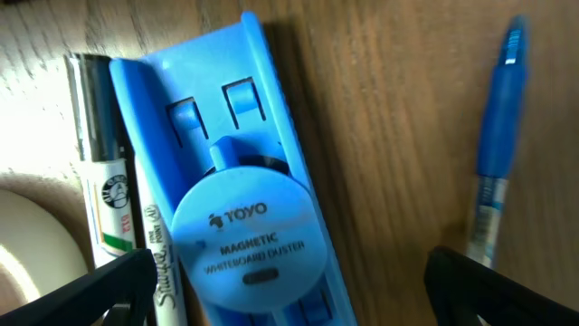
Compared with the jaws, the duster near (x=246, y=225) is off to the left.
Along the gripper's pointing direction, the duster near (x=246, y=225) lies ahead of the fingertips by 0.8 centimeters.
